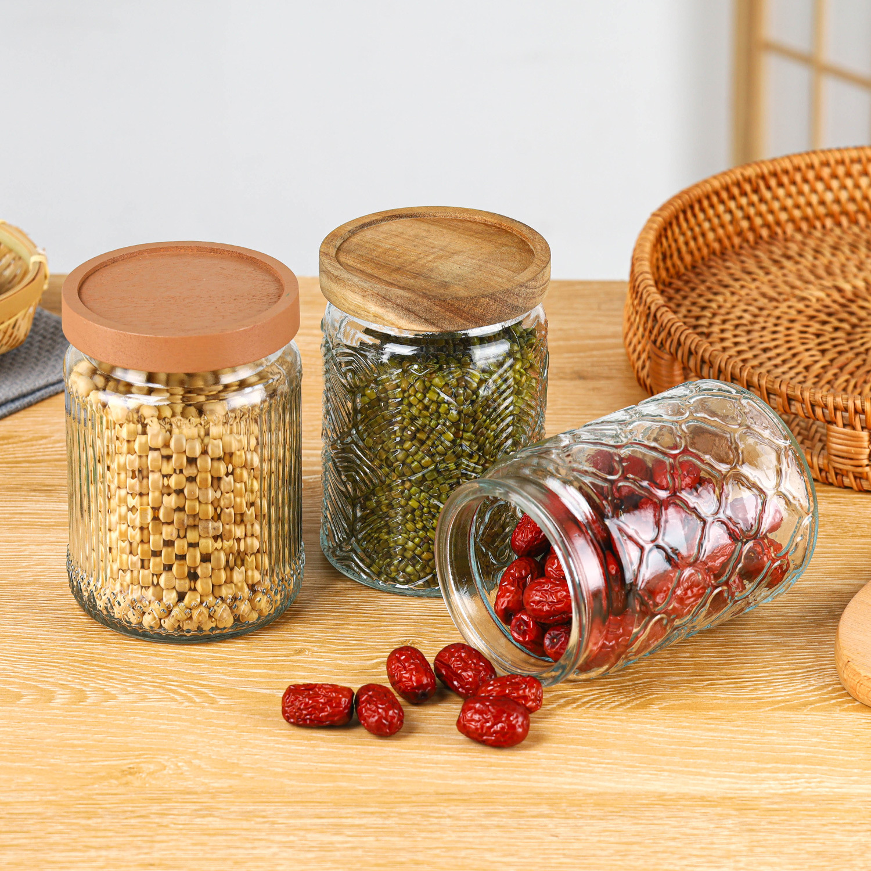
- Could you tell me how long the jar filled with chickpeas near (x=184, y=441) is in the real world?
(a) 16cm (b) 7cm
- a
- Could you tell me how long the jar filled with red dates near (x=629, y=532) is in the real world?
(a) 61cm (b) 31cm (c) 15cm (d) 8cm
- c
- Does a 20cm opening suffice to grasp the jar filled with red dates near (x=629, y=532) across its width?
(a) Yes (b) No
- a
